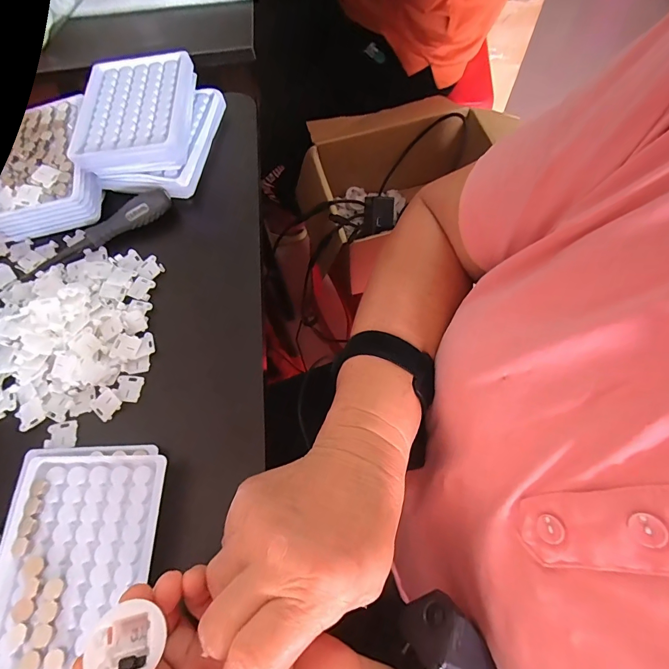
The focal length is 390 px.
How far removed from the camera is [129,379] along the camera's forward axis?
0.303 metres

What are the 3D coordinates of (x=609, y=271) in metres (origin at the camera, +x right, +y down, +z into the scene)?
(0.123, -0.028, 0.172)

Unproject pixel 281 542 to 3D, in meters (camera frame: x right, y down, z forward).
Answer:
(-0.023, 0.092, 0.170)

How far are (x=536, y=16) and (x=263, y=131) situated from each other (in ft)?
2.744

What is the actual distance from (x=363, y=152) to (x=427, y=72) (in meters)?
0.202

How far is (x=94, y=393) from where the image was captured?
29.9 cm

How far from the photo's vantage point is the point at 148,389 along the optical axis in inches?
11.88

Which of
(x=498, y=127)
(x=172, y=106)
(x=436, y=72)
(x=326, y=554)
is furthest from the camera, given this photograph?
(x=436, y=72)

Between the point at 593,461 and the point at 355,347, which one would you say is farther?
the point at 355,347

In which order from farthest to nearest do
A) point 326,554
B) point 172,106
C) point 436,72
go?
1. point 436,72
2. point 172,106
3. point 326,554

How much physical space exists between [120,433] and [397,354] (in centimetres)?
21.3

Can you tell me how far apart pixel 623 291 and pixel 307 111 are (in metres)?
0.852

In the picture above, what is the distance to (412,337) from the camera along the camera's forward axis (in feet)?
0.893

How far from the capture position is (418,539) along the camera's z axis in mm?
263

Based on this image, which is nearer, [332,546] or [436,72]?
[332,546]

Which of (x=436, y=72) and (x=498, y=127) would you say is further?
(x=436, y=72)

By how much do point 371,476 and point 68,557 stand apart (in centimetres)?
20.1

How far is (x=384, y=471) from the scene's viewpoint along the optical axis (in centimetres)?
21.4

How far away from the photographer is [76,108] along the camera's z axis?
37.3 cm

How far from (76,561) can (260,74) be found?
889 millimetres

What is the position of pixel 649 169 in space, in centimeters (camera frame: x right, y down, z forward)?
(13.3, -7.0, 16.3)

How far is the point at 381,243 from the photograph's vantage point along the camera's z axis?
0.538m

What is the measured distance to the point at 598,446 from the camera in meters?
0.170
